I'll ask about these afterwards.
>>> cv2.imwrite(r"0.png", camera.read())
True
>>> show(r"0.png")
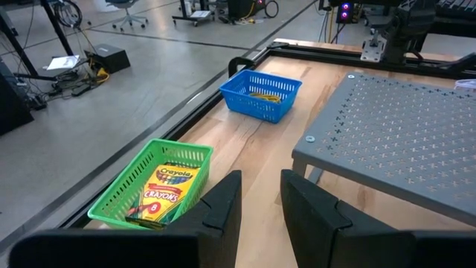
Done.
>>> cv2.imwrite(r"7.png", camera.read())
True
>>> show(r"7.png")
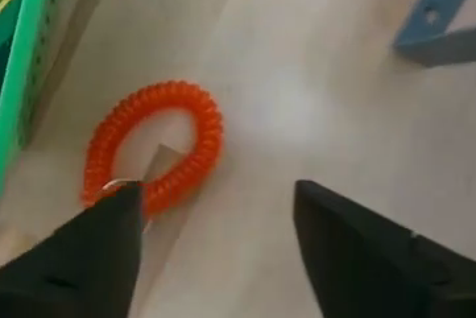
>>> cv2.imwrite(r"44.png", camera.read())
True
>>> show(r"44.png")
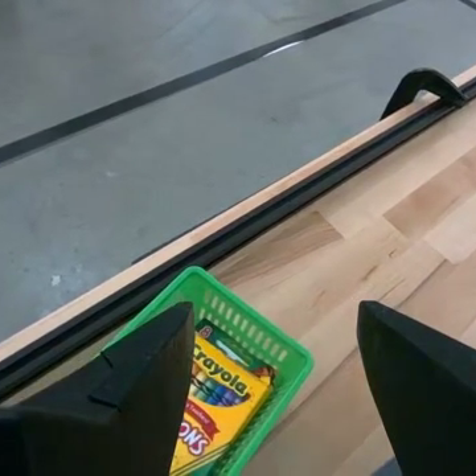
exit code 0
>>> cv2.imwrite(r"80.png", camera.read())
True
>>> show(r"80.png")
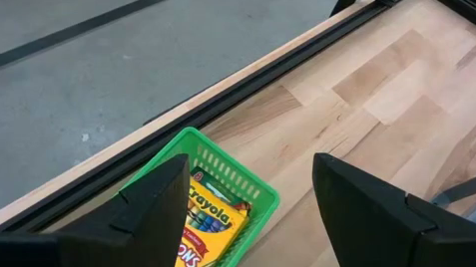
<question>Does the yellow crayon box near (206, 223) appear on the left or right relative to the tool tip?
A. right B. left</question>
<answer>B. left</answer>
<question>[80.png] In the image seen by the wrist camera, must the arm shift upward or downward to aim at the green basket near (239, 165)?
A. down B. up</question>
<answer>A. down</answer>
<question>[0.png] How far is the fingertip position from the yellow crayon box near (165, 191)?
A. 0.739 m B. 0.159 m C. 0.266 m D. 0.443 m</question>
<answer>C. 0.266 m</answer>
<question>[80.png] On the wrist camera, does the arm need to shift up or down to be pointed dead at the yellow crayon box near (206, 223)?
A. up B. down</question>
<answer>B. down</answer>
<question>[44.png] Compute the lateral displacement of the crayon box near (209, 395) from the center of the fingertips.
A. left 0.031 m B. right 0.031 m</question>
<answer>A. left 0.031 m</answer>
